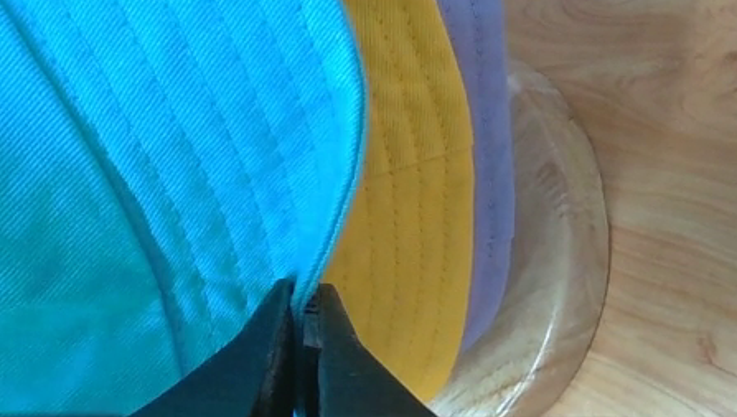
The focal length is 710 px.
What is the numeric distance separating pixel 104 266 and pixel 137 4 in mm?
56

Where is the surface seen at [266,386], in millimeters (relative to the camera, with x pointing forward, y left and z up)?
(89, 13, -22)

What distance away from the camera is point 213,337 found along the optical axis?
153 millimetres

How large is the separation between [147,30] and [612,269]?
6.10 inches

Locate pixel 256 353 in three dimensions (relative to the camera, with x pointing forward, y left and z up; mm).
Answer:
(102, 16, -21)

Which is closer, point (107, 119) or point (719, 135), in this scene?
point (107, 119)

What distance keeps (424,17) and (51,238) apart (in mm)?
92

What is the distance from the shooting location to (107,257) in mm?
149

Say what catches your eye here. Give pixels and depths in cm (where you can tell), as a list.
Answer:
- brim (190, 99): 14.7 cm
- yellow hat (403, 129): 15.4 cm
- lavender hat (474, 99)

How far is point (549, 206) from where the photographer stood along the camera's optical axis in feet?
0.721

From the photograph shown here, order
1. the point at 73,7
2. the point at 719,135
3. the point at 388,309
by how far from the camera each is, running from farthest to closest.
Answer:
1. the point at 719,135
2. the point at 388,309
3. the point at 73,7

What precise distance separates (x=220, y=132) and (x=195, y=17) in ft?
0.079

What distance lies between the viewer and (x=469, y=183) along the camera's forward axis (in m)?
0.167

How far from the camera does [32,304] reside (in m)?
0.147

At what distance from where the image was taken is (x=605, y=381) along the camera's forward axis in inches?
8.78

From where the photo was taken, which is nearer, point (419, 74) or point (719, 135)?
point (419, 74)

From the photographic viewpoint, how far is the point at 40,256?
0.147m

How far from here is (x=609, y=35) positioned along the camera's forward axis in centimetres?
22.8
